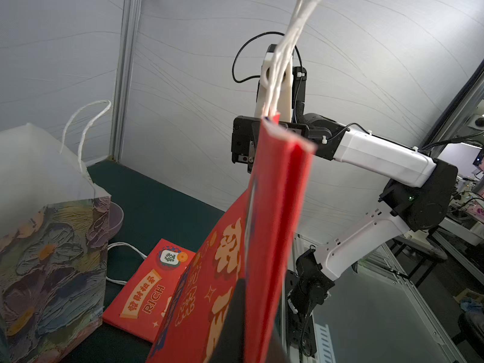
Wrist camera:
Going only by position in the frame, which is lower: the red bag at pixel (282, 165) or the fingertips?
The fingertips

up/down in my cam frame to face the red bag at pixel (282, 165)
Up

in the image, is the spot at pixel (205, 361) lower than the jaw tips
Yes

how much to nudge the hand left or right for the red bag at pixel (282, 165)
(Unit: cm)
Right by 0.9 cm

